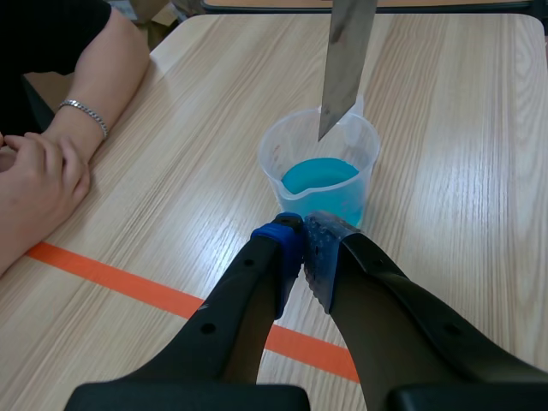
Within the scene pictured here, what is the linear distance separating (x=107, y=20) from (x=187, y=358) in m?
0.59

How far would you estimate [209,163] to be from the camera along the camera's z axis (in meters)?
0.40

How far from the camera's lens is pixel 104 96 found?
45.6 cm

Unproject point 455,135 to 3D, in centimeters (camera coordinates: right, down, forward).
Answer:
(19.1, -8.2, 35.9)

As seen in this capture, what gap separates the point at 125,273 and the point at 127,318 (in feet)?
0.15

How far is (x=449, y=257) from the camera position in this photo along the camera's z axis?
279 mm

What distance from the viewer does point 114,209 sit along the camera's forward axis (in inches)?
14.89

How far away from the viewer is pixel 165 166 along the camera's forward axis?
40.7cm

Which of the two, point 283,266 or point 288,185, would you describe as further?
point 288,185

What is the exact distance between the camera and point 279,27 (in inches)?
22.26

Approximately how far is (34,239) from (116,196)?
9.2 centimetres

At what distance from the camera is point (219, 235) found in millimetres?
333

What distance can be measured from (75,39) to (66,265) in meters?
0.35

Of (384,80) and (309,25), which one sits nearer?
(384,80)

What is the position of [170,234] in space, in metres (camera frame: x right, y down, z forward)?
(-0.108, 0.022, 0.344)

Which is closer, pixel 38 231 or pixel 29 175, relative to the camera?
pixel 29 175

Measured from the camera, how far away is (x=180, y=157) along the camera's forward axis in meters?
0.41
